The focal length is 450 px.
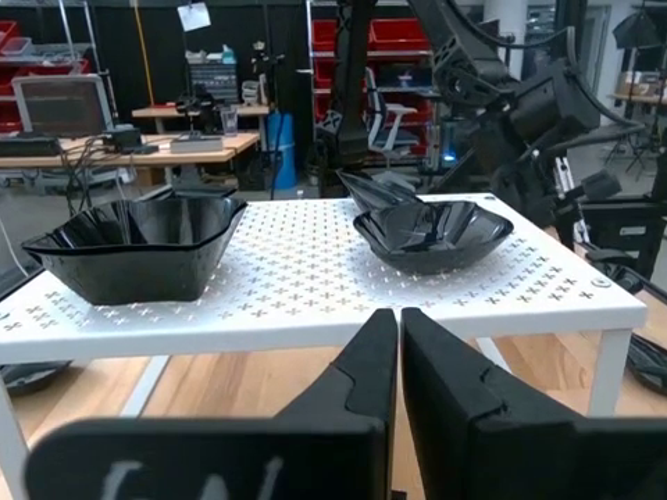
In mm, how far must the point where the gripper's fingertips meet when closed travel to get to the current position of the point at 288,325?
103

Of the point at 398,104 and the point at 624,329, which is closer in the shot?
the point at 624,329

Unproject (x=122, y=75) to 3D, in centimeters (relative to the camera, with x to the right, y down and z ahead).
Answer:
(-224.0, -186.1, 492.5)

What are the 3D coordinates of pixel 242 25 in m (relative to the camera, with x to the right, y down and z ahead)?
(-0.939, -2.328, 4.728)

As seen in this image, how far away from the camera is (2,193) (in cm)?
397.9

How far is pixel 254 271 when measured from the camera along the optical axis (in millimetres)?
261

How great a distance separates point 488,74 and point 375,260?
13.15 inches

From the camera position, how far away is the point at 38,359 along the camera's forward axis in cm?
20.6

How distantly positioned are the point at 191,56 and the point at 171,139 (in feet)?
10.138

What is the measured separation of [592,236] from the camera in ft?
2.422

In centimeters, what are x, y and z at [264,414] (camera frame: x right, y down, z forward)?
(-5.3, 12.9, 35.3)

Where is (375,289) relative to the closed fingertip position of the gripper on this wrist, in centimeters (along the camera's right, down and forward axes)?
(0.6, 0.1, 12.6)

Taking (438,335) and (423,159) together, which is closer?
(438,335)

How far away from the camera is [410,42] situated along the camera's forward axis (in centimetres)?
458.8

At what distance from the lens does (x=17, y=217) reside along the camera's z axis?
3522 millimetres

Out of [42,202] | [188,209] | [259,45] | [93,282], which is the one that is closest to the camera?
[93,282]

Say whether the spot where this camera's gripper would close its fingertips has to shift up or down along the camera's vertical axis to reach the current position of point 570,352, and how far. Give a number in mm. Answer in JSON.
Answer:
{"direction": "down", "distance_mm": 73}

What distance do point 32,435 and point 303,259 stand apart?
251mm

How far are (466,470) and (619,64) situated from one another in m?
4.873

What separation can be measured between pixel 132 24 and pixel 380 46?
2561mm

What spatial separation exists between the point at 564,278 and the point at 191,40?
5.308 m

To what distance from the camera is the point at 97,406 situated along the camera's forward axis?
14.57 inches

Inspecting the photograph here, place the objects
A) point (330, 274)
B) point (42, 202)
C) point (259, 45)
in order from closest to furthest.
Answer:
point (330, 274), point (42, 202), point (259, 45)

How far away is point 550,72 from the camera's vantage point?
1.450ft

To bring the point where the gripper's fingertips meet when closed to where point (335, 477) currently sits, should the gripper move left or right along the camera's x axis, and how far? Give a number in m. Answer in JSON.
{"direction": "left", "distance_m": 0.016}

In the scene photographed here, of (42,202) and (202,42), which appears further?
(202,42)

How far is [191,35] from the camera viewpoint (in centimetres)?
477.3
